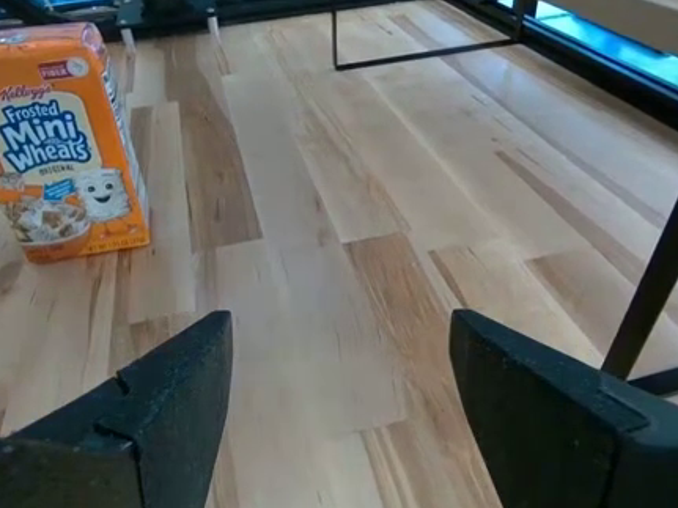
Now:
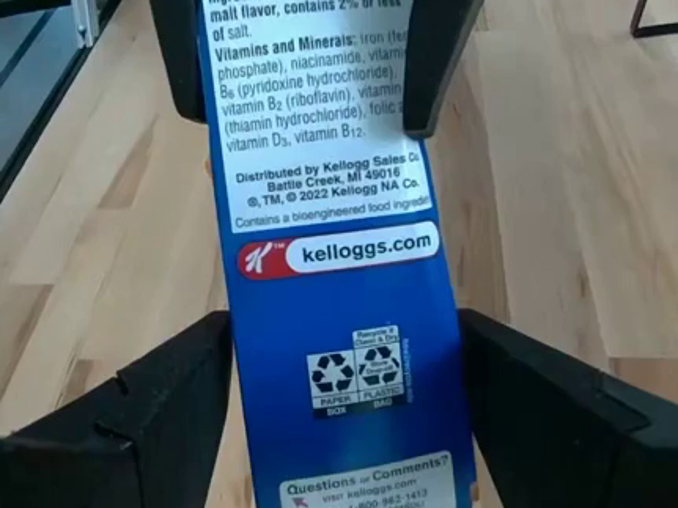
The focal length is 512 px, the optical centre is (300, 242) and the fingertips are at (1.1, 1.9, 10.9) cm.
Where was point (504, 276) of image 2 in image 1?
[255, 213]
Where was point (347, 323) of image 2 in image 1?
out of view
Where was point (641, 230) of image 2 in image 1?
[355, 166]
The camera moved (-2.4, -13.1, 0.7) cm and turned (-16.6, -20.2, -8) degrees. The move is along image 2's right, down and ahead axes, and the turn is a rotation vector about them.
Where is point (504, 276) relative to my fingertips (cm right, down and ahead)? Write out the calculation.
Same point in image 1: (255, 213)
Lens distortion: small
Corrected for the turn = (255, 213) rotated by (16.6, 20.2, 8) degrees = (459, 59)
Disparity in y = 59 − 276 = -217 px
Pixels from centre = 59 − 242 = -183 px
Depth = (focal length × move down − pixels from centre × move ahead) ÷ disparity = (512 × (-13.1) − (-183) × 0.7) ÷ (-217) = (-6707.2 − (-128.1)) ÷ (-217) = -6579.1 ÷ (-217) = 30.3 cm
Right of the camera = (x − centre x) × depth ÷ focal length = (504 − 300) × 30.3 ÷ 512 = 12.1 cm
Down from the camera = (y − centre y) × depth ÷ focal length = (276 − 242) × 30.3 ÷ 512 = 2.0 cm
Offset = (right, down, depth) − fingertips = (12.1, 2.0, 30.3) − (1.1, 1.9, 10.9) = (11.0, 0.1, 19.4) cm
Would the fingertips close on that exact spot? no
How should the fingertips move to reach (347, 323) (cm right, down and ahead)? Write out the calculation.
Same point in image 1: out of view, so can't triangulate
Depth ≈ 8.5 cm
Right of the camera = (x − centre x) × depth ÷ focal length = (347 − 300) × 8.5 ÷ 512 = 0.8 cm
Down from the camera = (y − centre y) × depth ÷ focal length = (323 − 242) × 8.5 ÷ 512 = 1.3 cm
Offset = (right, down, depth) − fingertips = (0.8, 1.3, 8.5) − (1.1, 1.9, 10.9) = (-0.3, -0.6, -2.4) cm
Would the fingertips close on that exact spot? maybe
